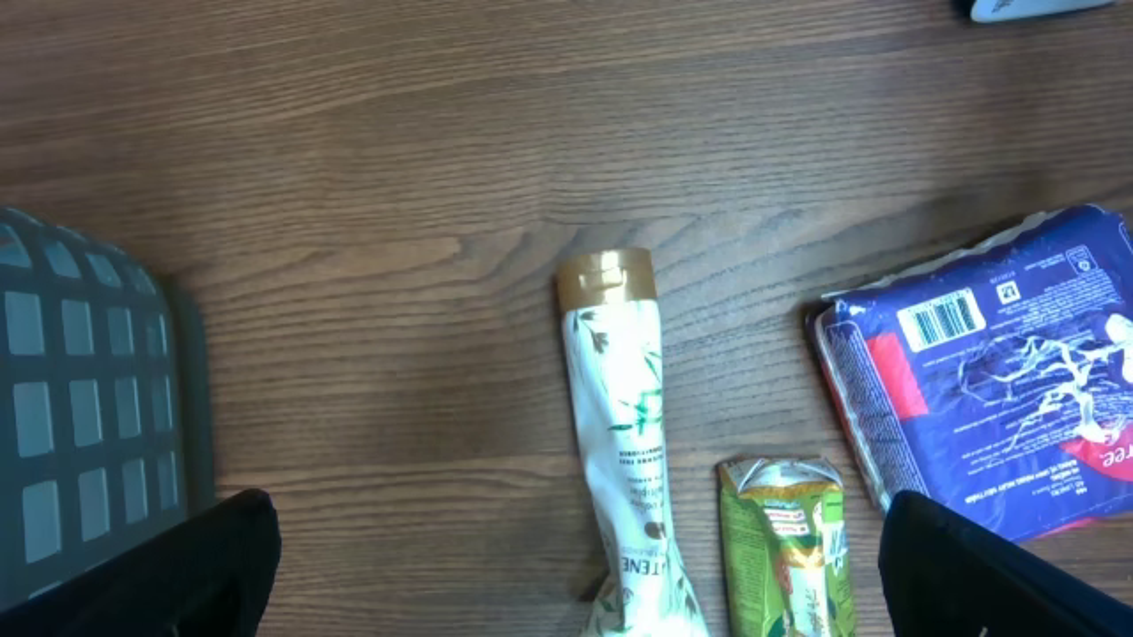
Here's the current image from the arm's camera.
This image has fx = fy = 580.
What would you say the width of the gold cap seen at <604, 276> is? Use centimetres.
2.5 centimetres
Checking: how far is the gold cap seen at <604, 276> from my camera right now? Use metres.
0.268 metres
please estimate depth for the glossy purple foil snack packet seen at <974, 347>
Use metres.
0.243 metres
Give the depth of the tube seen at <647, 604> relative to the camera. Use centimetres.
24.8 centimetres
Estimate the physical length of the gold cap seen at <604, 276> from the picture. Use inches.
1.8 inches
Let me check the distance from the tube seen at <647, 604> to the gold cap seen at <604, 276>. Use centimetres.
14.6 centimetres
